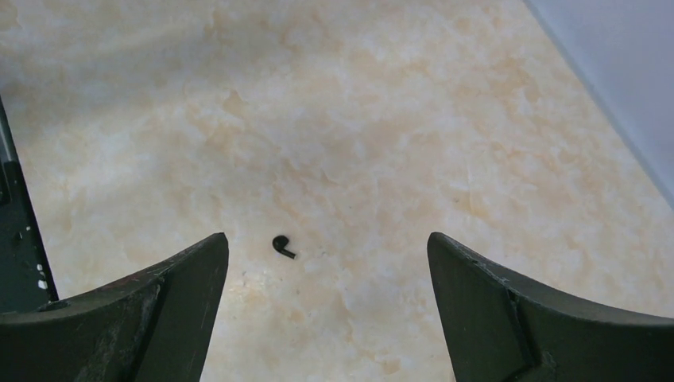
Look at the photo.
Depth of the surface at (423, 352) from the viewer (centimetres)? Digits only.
36.7

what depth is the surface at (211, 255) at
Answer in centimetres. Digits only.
12.6

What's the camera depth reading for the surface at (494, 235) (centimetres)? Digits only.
41.2

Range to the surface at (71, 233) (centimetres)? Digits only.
36.4

